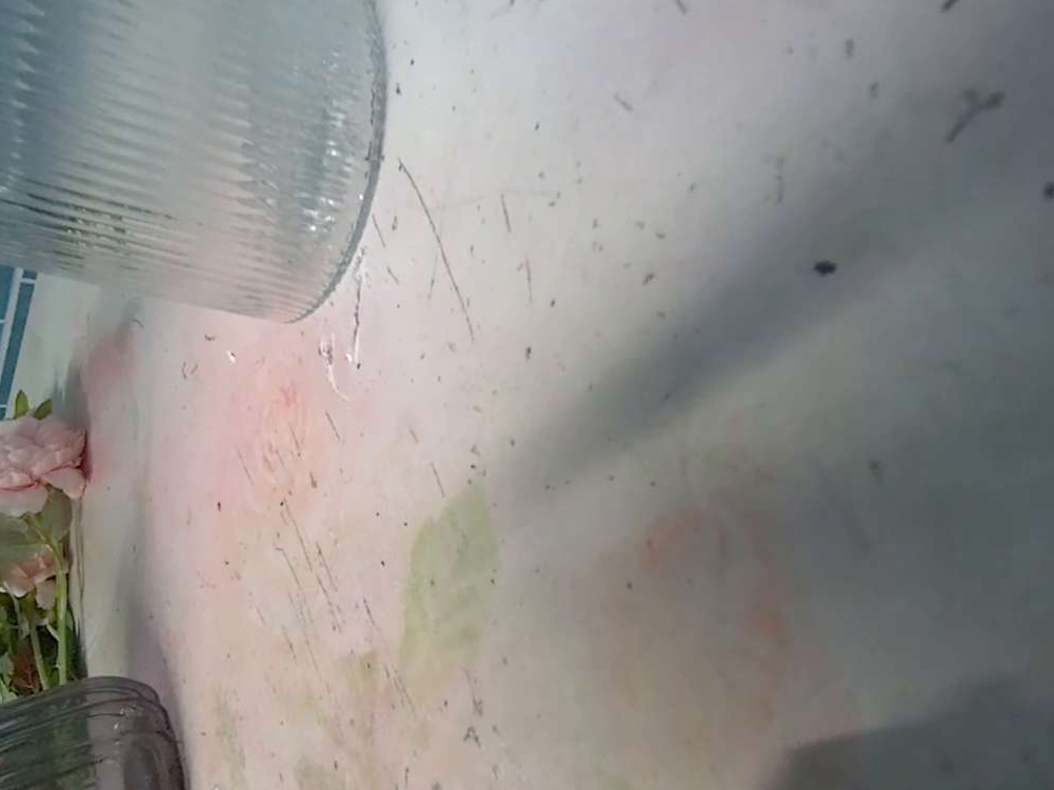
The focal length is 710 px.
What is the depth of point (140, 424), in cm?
34.4
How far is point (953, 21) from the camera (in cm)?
8.2
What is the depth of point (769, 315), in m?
0.10
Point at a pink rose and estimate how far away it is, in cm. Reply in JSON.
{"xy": [26, 461], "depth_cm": 41.9}
